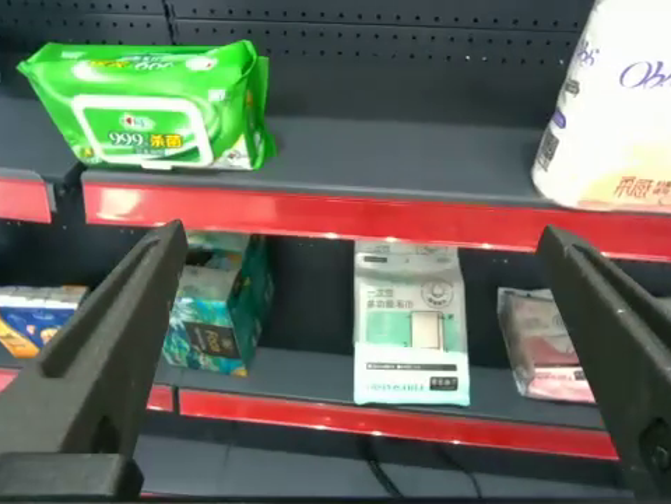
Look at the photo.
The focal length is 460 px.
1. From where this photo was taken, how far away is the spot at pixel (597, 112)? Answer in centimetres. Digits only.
35.2
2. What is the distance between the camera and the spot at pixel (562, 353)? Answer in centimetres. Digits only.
71.0
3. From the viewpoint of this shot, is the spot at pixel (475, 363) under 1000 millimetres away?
yes
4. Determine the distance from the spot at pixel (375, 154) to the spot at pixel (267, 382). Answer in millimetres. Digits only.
398
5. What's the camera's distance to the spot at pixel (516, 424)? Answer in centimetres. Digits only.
66.6
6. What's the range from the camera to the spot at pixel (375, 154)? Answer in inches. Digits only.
18.2
